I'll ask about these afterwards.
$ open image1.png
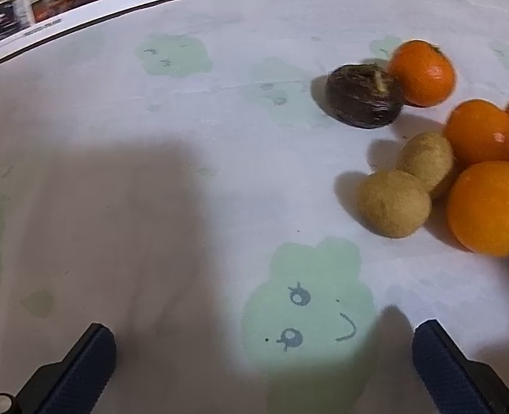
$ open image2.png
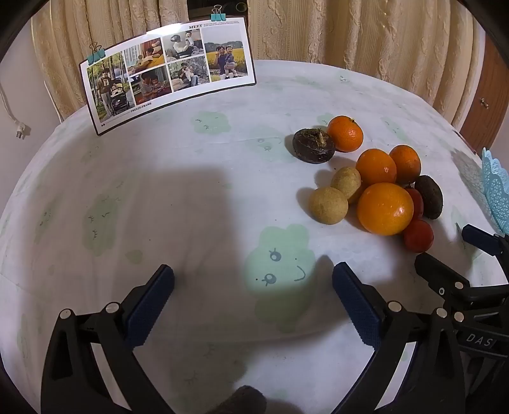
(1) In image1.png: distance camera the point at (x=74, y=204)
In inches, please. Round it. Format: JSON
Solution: {"value_in": 6}
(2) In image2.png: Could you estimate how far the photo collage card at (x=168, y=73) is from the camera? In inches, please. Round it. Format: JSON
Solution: {"value_in": 9}
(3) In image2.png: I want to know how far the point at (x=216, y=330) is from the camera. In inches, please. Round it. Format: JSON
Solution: {"value_in": 4}
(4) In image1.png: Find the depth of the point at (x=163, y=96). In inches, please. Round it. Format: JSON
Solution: {"value_in": 8}
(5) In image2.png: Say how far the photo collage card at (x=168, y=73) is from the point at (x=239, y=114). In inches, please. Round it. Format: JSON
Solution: {"value_in": 6}
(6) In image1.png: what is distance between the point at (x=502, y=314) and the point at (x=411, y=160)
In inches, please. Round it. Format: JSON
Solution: {"value_in": 3}
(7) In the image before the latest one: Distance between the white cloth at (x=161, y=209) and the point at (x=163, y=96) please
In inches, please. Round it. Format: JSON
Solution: {"value_in": 3}
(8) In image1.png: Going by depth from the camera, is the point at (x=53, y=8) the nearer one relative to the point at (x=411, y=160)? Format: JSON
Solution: {"value": false}
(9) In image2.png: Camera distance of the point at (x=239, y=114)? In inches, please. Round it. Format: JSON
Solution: {"value_in": 9}
